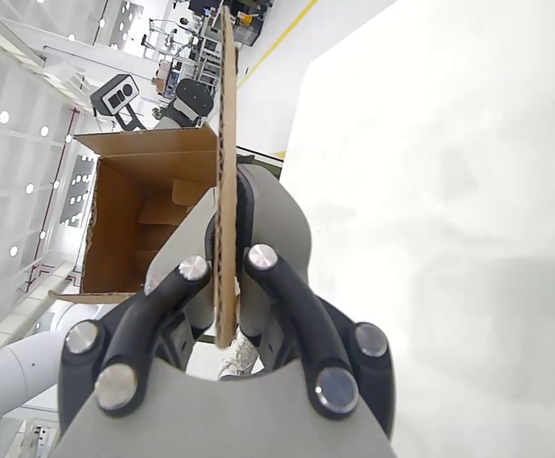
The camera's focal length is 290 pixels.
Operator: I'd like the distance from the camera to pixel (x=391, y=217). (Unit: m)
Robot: 0.358 metres
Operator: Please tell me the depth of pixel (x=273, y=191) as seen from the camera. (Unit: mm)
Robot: 111 millimetres
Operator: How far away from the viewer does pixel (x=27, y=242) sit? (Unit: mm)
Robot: 4773 millimetres
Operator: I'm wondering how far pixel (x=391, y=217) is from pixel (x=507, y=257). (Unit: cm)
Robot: 13.1 centimetres
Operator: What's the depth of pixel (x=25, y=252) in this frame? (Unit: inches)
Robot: 187.4 inches
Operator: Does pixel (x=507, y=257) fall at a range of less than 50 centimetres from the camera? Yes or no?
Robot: yes
